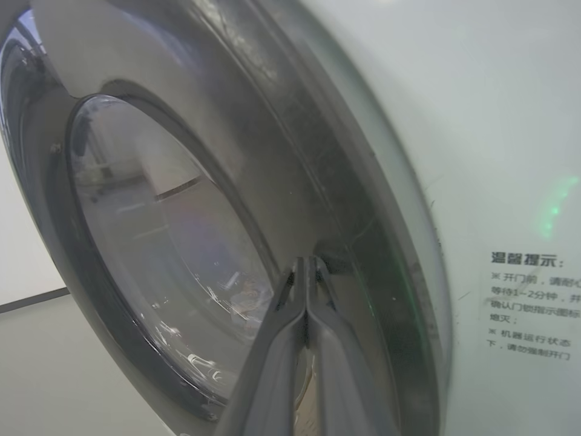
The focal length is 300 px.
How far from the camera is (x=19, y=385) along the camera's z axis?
33.29 inches

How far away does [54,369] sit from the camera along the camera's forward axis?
2.916ft

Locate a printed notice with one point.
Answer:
[535, 306]

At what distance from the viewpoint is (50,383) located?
825mm

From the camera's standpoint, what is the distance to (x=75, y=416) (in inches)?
27.33
